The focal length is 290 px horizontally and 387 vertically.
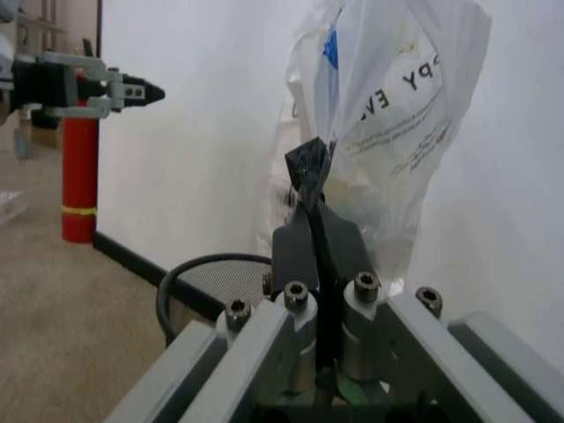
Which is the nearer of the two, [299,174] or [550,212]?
[299,174]

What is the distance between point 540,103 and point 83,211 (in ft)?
3.94

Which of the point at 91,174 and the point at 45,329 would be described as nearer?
the point at 45,329

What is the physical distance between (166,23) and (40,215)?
794mm

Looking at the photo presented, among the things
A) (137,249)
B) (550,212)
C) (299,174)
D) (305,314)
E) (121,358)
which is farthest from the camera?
(137,249)

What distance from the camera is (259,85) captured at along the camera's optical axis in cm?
65.3

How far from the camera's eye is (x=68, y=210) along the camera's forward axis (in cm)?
95.6

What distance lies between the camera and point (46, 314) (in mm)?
665

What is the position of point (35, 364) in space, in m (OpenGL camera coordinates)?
(-0.474, -0.219, -0.547)

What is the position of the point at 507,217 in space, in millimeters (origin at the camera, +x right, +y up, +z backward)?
(391, -5, -486)

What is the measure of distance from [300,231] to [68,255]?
3.407 feet

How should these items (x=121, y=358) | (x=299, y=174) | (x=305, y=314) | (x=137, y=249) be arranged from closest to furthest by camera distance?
1. (x=305, y=314)
2. (x=299, y=174)
3. (x=121, y=358)
4. (x=137, y=249)

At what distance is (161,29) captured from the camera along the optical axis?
75.8cm

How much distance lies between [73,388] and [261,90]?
58.1cm

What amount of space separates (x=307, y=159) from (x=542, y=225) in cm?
53.9

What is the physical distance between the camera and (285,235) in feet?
0.38

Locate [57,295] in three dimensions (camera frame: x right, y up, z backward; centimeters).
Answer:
(-57.4, -15.9, -72.8)

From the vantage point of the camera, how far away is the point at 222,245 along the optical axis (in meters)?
0.74

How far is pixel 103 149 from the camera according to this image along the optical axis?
899mm

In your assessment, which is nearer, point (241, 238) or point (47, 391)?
point (47, 391)

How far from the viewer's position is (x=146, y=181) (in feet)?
2.73

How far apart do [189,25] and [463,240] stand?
71.6cm

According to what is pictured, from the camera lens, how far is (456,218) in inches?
20.38
